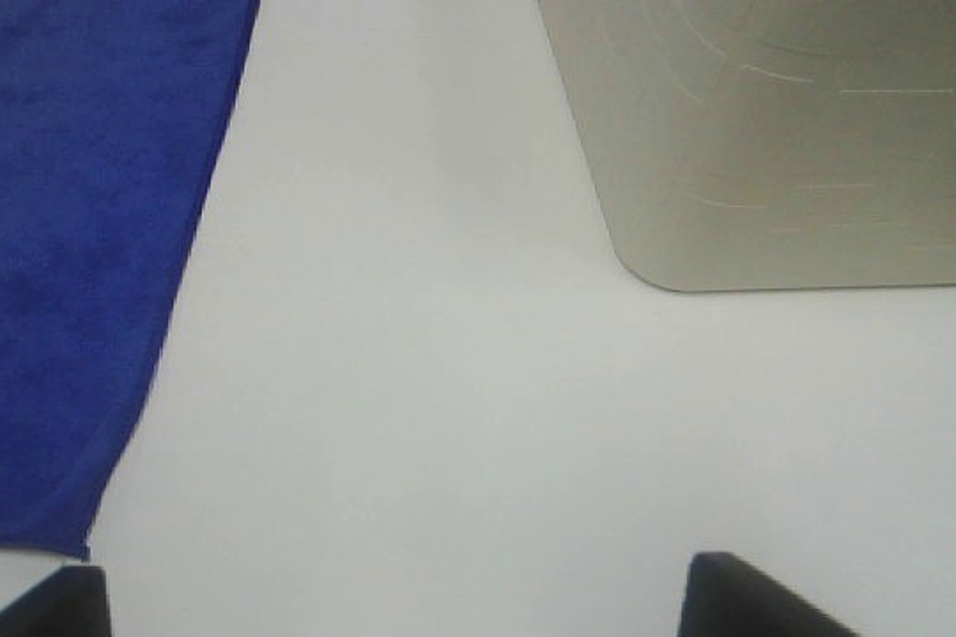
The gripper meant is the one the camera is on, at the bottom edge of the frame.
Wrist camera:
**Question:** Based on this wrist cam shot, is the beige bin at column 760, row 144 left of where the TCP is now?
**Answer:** No.

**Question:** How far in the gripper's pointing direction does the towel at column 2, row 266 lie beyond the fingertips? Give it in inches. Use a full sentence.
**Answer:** In the gripper's forward direction, the gap from the tips to the towel at column 2, row 266 measures 11.7 inches.

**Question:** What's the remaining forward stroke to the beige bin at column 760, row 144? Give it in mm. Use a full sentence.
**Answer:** The axial distance from the jaws to the beige bin at column 760, row 144 is 212 millimeters.

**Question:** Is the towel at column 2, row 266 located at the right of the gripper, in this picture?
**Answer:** No.

